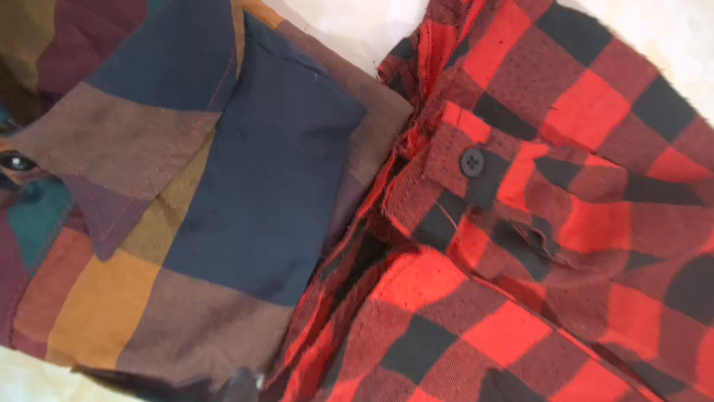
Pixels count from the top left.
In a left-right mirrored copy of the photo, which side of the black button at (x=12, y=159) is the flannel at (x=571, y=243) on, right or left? left
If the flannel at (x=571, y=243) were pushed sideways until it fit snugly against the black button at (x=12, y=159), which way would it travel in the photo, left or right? left
